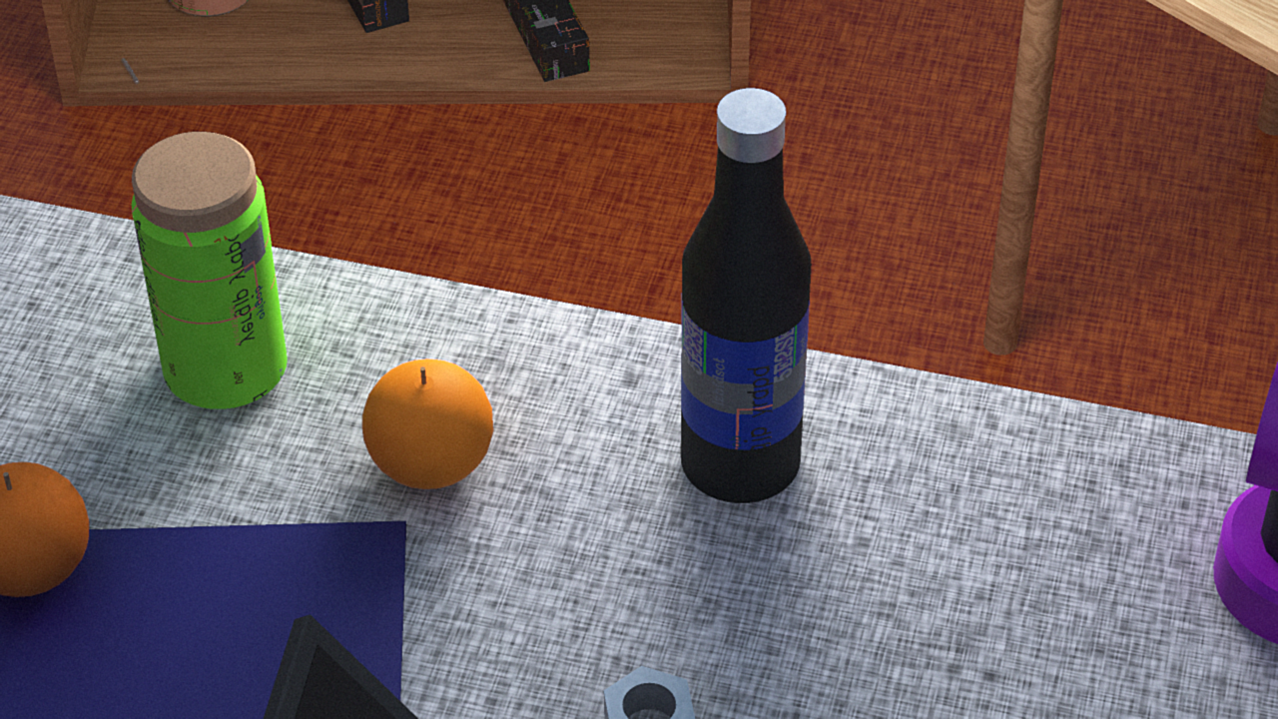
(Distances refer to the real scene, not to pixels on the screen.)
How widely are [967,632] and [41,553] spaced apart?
17.13 inches

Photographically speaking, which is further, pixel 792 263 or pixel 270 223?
pixel 270 223

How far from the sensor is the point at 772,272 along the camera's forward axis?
127.4cm

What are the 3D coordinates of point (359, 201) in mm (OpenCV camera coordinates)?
(-244, -139, 2457)

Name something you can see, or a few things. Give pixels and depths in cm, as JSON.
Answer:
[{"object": "jar", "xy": [209, 270], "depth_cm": 134.6}]

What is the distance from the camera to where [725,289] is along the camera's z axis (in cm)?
127.7

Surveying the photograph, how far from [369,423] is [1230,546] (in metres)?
0.414

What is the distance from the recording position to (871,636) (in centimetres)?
132.3

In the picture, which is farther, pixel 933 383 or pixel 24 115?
pixel 24 115

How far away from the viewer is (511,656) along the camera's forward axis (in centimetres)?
131.7

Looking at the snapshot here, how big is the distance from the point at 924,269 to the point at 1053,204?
14.3cm

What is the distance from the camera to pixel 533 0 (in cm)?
255.6

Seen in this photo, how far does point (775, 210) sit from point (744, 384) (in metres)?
0.098

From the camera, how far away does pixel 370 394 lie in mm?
1368

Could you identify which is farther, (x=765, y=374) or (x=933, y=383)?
(x=933, y=383)

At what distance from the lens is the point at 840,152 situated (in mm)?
2497

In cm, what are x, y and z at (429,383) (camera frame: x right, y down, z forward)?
(-10.1, 1.2, 135.5)

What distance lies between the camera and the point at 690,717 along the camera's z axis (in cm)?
126.7
